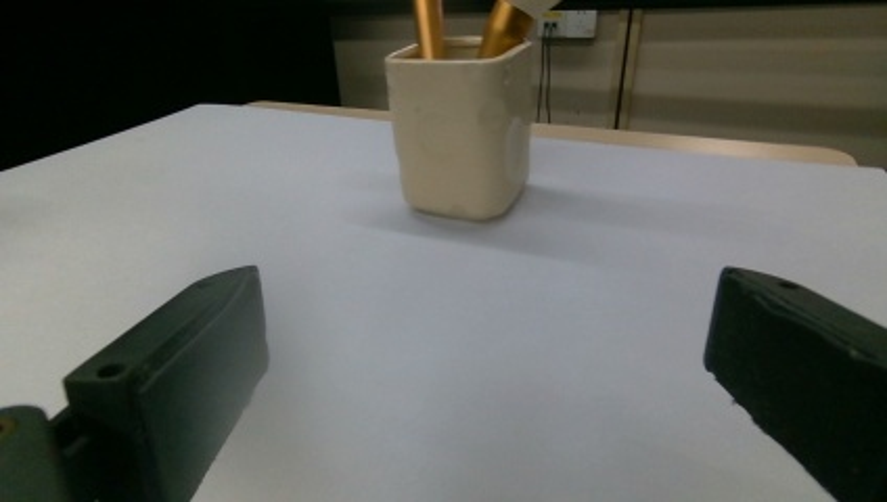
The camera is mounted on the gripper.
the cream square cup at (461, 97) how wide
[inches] 3.7 inches
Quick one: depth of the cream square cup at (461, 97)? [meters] 0.267 meters
